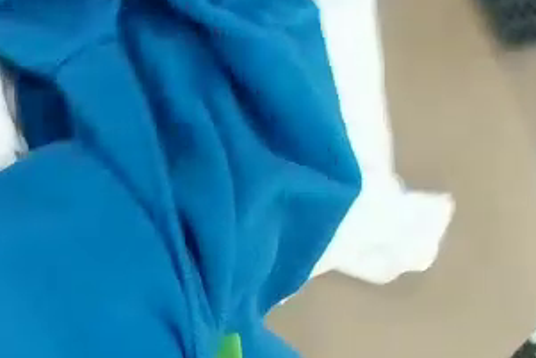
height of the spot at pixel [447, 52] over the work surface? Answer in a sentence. The spot at pixel [447, 52] is 0 millimetres above the work surface.
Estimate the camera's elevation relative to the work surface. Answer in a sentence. The lens's height over the work surface is 323 millimetres.
